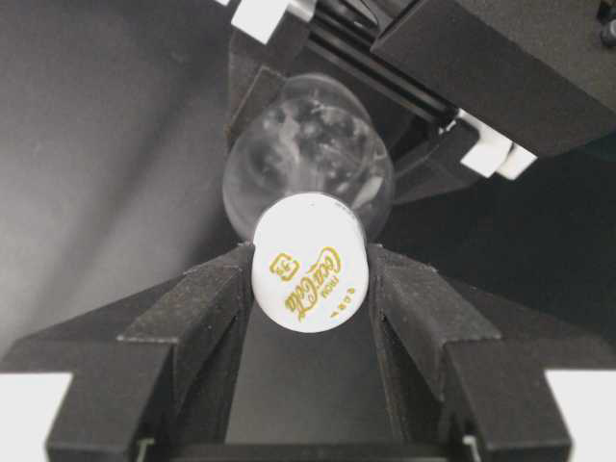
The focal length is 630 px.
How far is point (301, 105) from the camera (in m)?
0.216
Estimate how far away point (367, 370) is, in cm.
39.9
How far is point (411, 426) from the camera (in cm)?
12.0
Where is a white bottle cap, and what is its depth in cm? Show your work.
Position in the image: (310, 262)
Edge pixels: (309, 192), (309, 332)
Size in the image = 332 - 192 = 140 px
True size ≈ 3.5 cm
Distance from the camera = focal length × true size / size in the image = 630 × 3.5 / 140 = 15.8 cm
